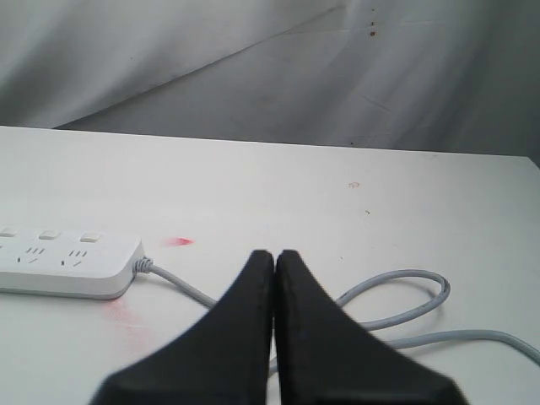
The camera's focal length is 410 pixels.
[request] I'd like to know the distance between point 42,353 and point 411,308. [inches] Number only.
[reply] 12
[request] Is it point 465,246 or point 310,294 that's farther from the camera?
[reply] point 465,246
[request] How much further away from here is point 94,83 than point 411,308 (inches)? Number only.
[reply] 24
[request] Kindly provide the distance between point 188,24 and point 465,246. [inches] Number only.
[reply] 28
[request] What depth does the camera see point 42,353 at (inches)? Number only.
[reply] 13
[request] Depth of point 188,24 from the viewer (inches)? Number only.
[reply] 36
